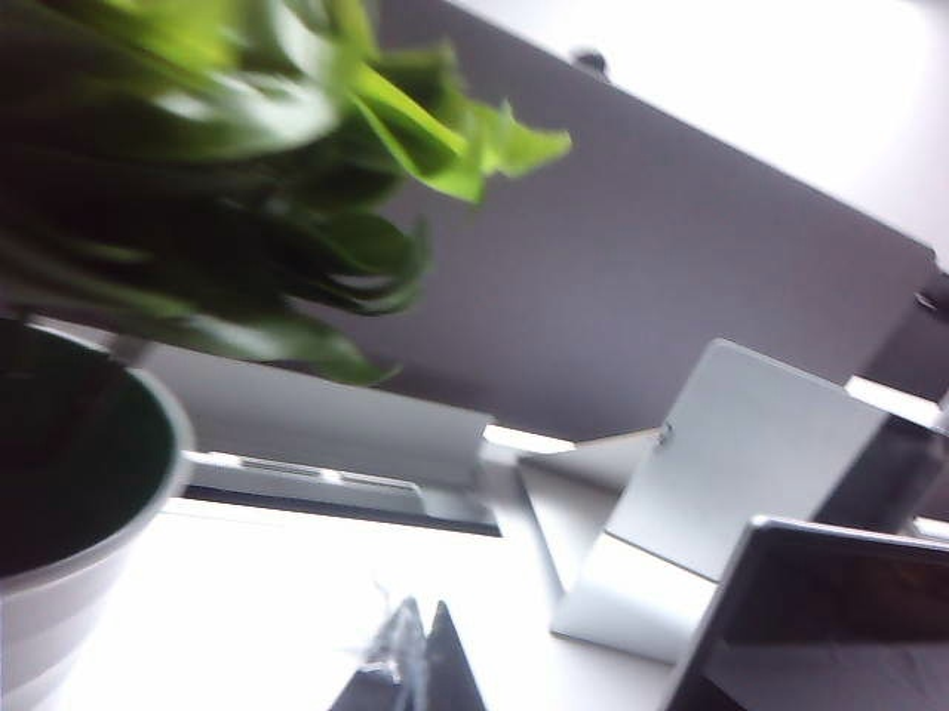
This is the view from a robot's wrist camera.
[request] Relative to the white plant pot seen at [51, 600], is steering to the right a move away from or toward it?
[reply] Away from.
[request] If the image were rotated by two quarter turns, would the white plant pot seen at [51, 600] sit on the left or right?
[reply] Right.
